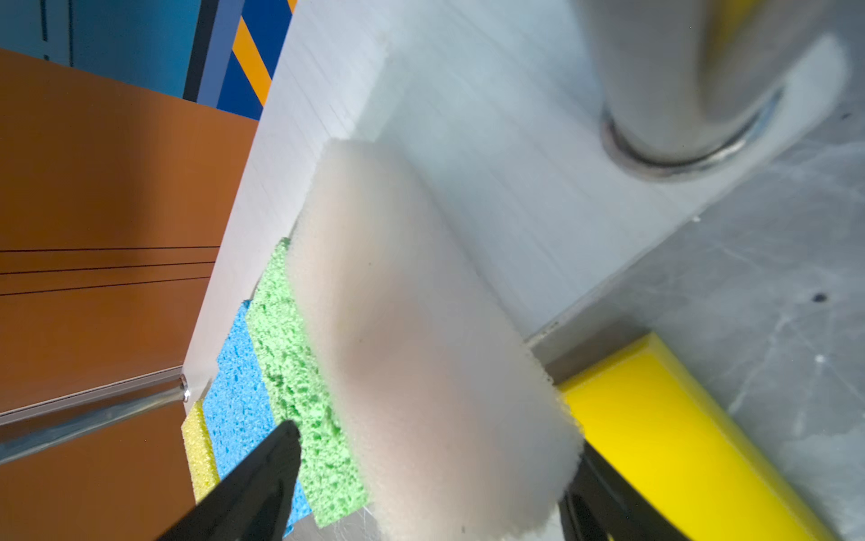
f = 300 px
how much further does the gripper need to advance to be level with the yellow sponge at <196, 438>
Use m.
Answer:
Estimated 0.124 metres.
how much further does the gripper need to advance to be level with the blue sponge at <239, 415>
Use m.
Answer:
Estimated 0.083 metres.
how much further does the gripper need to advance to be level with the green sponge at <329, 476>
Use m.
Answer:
Estimated 0.021 metres.
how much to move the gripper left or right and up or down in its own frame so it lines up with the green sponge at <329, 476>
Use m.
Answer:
Shift 0.041 metres left and 0.056 metres down.
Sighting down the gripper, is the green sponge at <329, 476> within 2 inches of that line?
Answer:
Nope
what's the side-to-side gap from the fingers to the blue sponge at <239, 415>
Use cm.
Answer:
About 12.6 centimetres left.
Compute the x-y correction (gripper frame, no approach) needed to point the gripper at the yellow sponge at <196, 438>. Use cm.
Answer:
You'd move 20.8 centimetres left and 17.7 centimetres down.
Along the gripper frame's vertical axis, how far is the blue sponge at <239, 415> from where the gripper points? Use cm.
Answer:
Shift 9.7 centimetres down.
